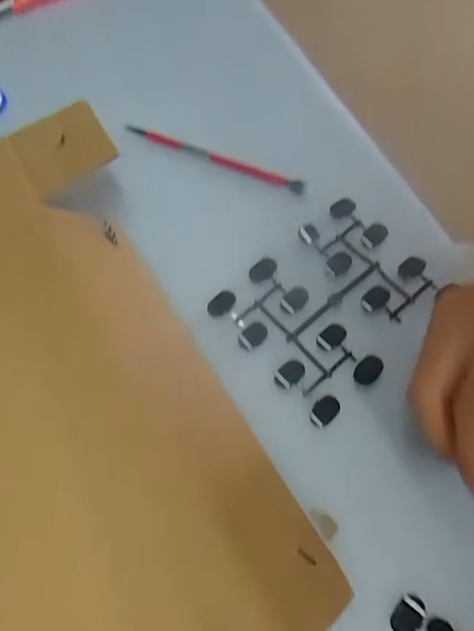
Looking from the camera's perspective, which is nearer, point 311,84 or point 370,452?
point 370,452

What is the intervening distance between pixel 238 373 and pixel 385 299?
0.100 metres

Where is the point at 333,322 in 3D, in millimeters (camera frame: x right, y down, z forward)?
(58, 4, 292)

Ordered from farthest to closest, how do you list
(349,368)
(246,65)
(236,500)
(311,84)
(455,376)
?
(311,84) → (246,65) → (349,368) → (236,500) → (455,376)

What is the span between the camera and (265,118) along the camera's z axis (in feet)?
1.311

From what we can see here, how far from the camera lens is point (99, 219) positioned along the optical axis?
0.312m

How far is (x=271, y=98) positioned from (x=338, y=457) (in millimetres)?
267

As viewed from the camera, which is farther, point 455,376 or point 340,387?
point 340,387

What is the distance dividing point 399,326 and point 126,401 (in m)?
0.175

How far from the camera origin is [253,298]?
30.4 cm

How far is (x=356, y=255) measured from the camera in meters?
0.311

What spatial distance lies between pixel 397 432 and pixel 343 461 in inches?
1.42

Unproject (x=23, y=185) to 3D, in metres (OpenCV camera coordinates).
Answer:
(-0.126, -0.077, 0.286)

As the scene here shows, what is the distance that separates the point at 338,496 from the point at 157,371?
13.2 cm

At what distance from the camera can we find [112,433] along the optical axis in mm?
307

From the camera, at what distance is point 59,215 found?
0.296 meters

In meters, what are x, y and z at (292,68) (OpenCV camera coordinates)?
(0.039, -0.171, 0.337)

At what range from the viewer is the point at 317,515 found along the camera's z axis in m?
0.255

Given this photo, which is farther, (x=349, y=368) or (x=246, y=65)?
(x=246, y=65)

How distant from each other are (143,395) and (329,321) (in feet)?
0.412

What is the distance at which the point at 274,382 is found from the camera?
0.283 meters

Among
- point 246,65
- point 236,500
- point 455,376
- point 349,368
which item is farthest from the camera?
point 246,65

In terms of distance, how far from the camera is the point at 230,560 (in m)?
0.229
